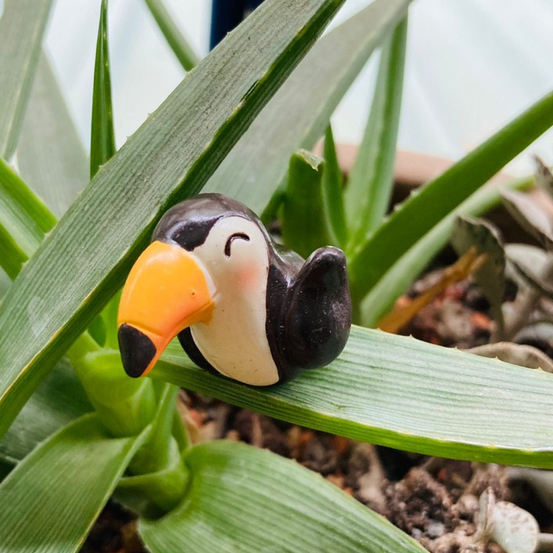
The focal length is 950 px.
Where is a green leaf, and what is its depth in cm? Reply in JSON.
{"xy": [378, 142], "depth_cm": 19.7}
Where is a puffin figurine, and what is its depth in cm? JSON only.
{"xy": [232, 297], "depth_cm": 11.7}
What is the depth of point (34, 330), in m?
0.121
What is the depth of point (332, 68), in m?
0.172
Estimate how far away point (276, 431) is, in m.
0.191
